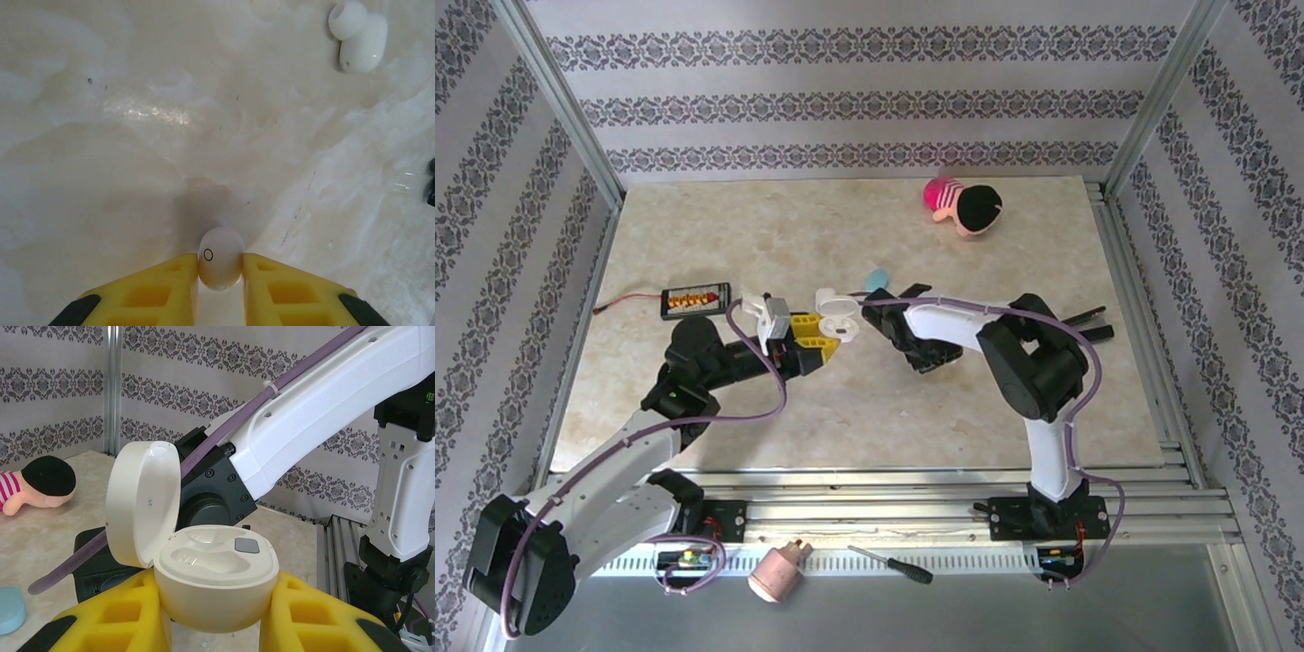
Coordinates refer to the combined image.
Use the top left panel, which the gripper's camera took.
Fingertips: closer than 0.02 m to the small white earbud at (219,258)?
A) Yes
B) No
A
